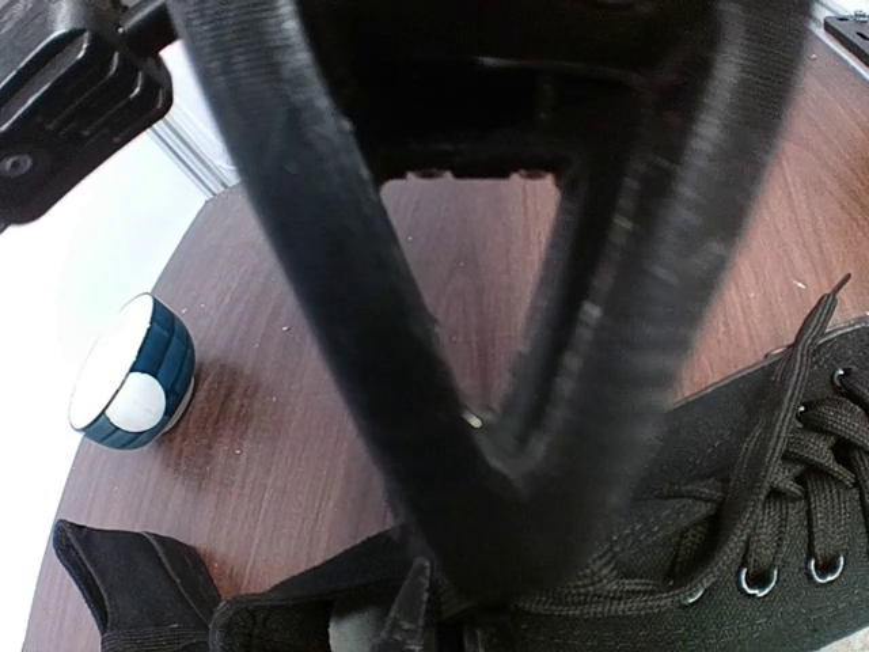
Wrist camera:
Measured at the fingertips, my distance to the blue-and-white bowl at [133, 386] is 9.4 inches.
